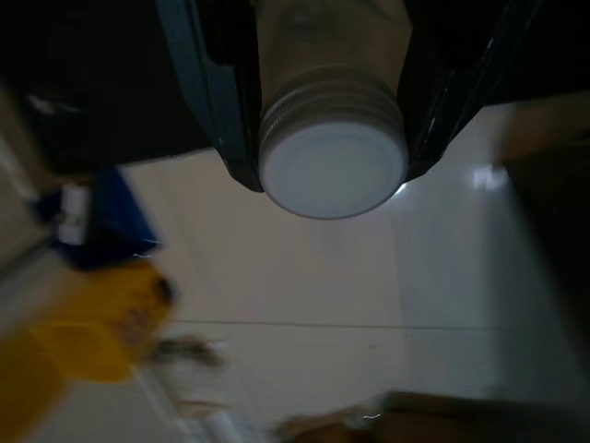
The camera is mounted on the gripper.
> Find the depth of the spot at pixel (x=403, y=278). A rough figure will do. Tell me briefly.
About 93 centimeters.
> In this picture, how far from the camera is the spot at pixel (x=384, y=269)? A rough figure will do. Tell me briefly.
Maybe 93 centimeters.
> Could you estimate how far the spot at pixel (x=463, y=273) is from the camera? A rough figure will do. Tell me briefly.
88 centimeters from the camera.
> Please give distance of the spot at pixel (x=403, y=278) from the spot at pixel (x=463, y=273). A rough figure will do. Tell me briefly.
About 14 centimeters apart.
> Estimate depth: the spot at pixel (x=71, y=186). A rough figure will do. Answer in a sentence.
The spot at pixel (x=71, y=186) sits about 94 centimeters away.
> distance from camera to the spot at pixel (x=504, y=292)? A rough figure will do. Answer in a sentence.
The camera is 87 centimeters from the spot at pixel (x=504, y=292).
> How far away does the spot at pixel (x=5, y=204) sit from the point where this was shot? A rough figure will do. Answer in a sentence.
I'd say 95 centimeters.
